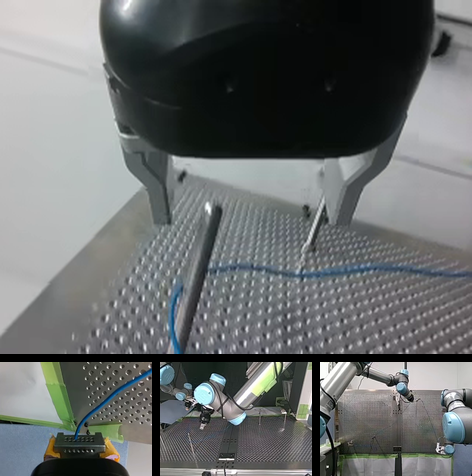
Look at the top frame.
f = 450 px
Query: Which is farther from the spot the photo was taken from, the spot at pixel [22, 167] or the spot at pixel [294, 255]? Return JSON.
Result: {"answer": "spot at pixel [22, 167]"}
Query: As seen in the photo, which lies farther from the camera: the spot at pixel [46, 158] or the spot at pixel [142, 254]? Return JSON.
Result: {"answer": "spot at pixel [46, 158]"}
Query: If you stretched a string from the spot at pixel [314, 289] straight to the spot at pixel [46, 158], how long would it be? Answer in inches. A rough figure will do. Return JSON.
Result: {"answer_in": 41}
Query: What is the depth value of the spot at pixel [416, 204]? Answer in inches. A rough figure will do. Return JSON.
Result: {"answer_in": 47}
Query: Checking: how far is the spot at pixel [314, 289] from my camera right now? Answer in inches. A rough figure will do. Return JSON.
Result: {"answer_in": 20}
Query: Is distance camera to the spot at pixel [294, 214] smaller than 43 inches? Return JSON.
Result: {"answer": true}
Query: If you stretched a string from the spot at pixel [294, 255] straight to the spot at pixel [22, 167], how long would it be? Answer in inches. A rough figure will do. Return JSON.
Result: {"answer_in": 40}
Query: Report the point-to-point distance between the spot at pixel [294, 214] and the spot at pixel [416, 204]. Answer in inches. A rough figure will do. Return JSON.
Result: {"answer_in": 24}
